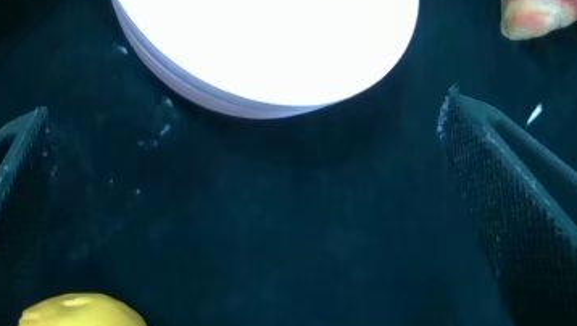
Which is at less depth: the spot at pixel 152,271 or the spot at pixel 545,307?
The spot at pixel 545,307.
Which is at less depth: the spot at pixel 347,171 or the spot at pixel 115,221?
The spot at pixel 115,221.
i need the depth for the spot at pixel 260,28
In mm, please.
235 mm.
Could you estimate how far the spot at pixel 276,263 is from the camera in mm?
262 mm.
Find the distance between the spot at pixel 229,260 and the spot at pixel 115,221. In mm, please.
58 mm.
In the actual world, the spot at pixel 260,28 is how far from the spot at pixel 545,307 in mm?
174 mm.
